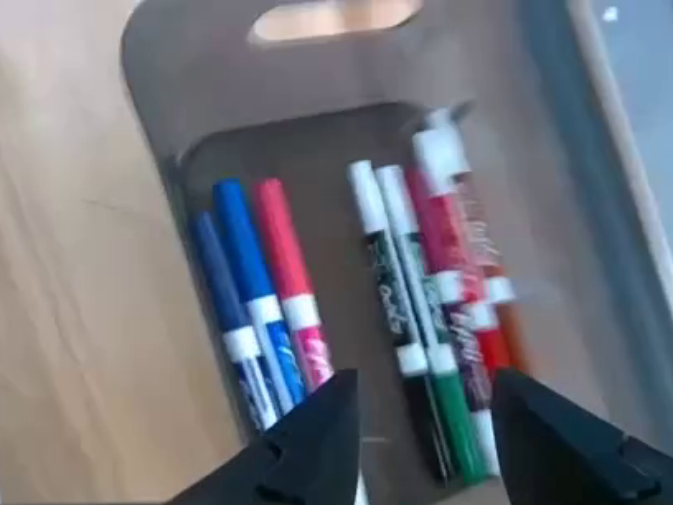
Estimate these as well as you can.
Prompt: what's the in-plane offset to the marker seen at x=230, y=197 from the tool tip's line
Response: 2.6 inches to the left, 0.8 inches up

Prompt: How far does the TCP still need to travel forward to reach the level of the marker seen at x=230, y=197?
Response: 4.2 inches

